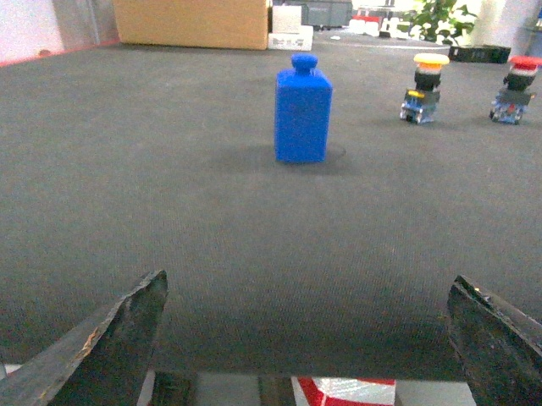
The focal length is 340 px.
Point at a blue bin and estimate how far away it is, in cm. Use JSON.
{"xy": [303, 89], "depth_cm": 28.8}
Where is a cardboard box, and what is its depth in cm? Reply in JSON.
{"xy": [286, 16], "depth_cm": 106.4}
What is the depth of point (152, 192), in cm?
27.2
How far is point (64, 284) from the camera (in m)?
0.20
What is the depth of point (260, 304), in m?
0.19
